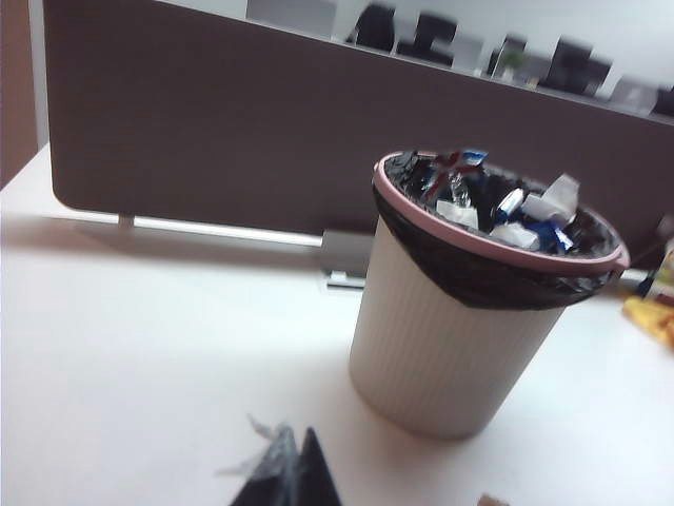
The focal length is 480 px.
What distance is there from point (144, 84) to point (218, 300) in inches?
12.55

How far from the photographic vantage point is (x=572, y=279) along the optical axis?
0.402 metres

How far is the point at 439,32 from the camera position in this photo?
10.468ft

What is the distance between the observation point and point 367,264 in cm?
83.0

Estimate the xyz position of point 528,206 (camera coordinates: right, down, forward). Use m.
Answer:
(0.196, -0.052, 0.517)

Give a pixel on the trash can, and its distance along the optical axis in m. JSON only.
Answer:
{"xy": [453, 326], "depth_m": 0.450}

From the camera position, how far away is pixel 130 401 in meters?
0.488

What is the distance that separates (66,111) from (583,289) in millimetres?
685

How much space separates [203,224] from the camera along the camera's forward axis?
2.623 ft

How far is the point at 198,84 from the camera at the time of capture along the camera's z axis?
0.684 m

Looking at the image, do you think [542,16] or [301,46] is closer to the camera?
[301,46]

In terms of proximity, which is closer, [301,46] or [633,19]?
[301,46]

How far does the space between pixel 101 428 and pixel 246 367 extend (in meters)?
0.162

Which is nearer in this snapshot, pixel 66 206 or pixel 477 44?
pixel 66 206

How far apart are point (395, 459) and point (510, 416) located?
0.587 ft

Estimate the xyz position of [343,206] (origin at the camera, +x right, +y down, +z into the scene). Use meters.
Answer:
(-0.004, -0.084, 0.832)

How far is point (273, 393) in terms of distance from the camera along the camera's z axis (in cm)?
53.8

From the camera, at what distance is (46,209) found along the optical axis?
0.764 meters
